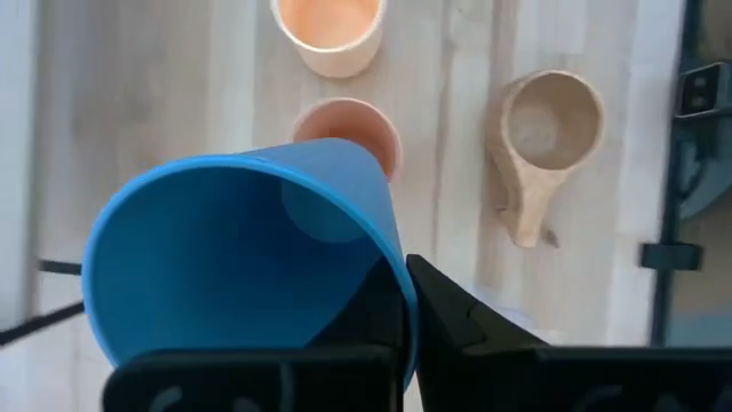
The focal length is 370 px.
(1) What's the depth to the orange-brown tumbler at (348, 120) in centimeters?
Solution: 27.0
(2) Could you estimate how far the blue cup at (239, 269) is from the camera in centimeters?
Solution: 14.5
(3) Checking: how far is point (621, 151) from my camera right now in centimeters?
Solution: 37.1
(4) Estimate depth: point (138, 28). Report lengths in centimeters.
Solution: 36.8
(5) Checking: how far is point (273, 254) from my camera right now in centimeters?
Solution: 16.4
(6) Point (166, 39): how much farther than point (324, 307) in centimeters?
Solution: 22.0
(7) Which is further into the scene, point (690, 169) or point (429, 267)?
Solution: point (690, 169)
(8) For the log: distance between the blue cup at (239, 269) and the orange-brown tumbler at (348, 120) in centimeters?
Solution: 15.8
